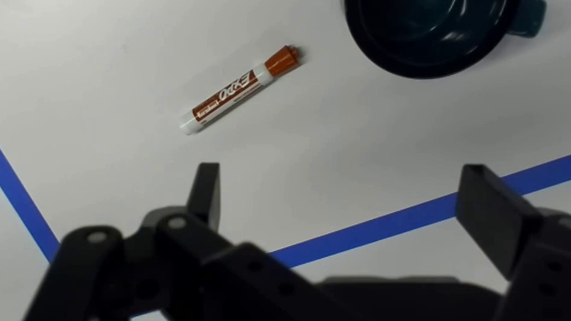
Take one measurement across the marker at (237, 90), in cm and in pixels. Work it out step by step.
Actual size ~ 12.6 cm
Endpoints: (180, 128), (300, 51)
Size in the image = sqrt((300 - 180)**2 + (128 - 51)**2) = 143 px
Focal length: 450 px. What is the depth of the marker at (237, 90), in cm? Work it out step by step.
Depth = focal length * actual size / size in the image = 450 * 12.6 / 143 = 39.7 cm
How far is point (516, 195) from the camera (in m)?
0.132
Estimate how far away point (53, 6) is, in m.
0.378
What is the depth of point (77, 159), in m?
0.425
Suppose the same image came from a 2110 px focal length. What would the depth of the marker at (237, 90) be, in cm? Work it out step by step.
Depth = focal length * actual size / size in the image = 2110 * 12.6 / 143 = 185.9 cm
